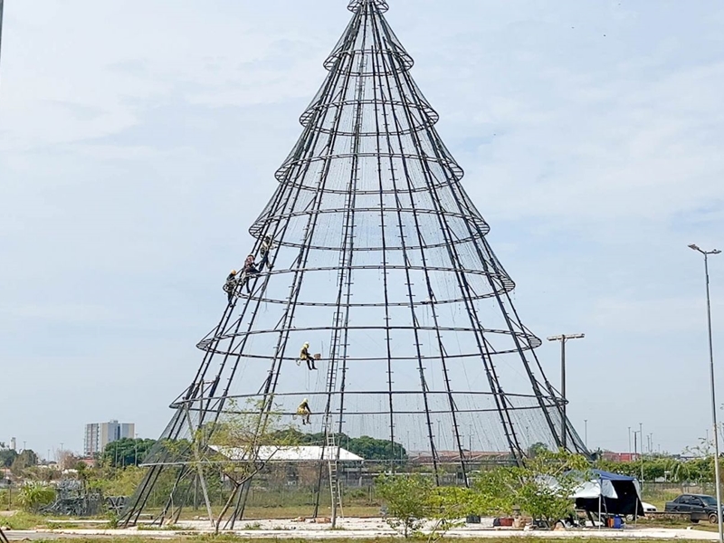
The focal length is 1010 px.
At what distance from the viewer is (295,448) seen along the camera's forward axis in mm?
35292

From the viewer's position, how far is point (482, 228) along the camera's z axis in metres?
41.0

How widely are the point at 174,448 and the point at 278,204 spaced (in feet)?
36.1

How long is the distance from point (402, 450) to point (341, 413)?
2.92m

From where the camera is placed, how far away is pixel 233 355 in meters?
39.4

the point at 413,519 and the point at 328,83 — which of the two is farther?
the point at 328,83

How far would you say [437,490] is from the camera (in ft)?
89.8

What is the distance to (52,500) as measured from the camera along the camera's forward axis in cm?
5226

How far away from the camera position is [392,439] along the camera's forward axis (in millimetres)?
37652

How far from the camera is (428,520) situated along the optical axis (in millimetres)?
30851

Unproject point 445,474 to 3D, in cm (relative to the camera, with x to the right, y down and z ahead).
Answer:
(296, 719, 3574)

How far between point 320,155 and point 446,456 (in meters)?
13.4

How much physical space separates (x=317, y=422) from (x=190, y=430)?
4.61 metres

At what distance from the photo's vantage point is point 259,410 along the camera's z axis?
35.6m

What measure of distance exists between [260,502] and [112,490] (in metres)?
24.9

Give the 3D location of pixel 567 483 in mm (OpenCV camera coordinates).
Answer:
(6736, 6943, 33033)

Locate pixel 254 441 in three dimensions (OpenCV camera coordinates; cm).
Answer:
(-364, 576, 3430)

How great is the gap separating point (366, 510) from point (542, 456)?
29.4 feet

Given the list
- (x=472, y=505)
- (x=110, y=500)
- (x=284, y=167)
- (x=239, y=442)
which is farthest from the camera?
(x=110, y=500)

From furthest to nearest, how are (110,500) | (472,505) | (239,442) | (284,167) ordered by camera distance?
(110,500) → (284,167) → (239,442) → (472,505)

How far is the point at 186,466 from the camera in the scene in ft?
118

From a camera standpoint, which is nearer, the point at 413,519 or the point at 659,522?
the point at 413,519
